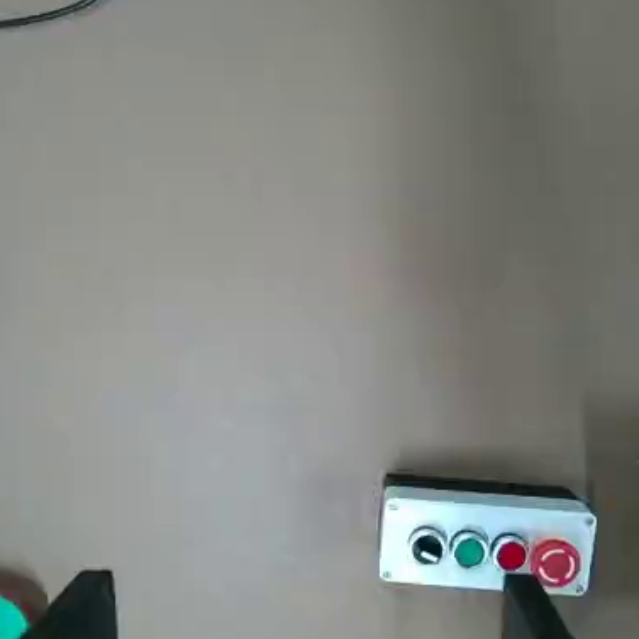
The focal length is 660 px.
> Test item: indicate whether the control box at <487, 543> is located left or right of the gripper.
Right
> How far to go forward till I'm level with the control box at <487, 543>? Answer in millimetres. A rough figure will do. Spell it out.
Three hundred fifty-three millimetres
